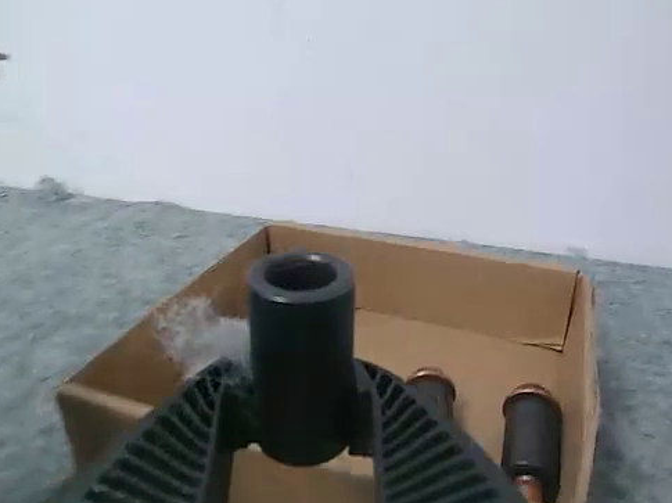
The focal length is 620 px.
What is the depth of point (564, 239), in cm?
39.2
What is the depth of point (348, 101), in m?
0.405
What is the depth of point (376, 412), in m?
0.106
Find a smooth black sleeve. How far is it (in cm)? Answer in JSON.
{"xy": [298, 331], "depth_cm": 10.5}
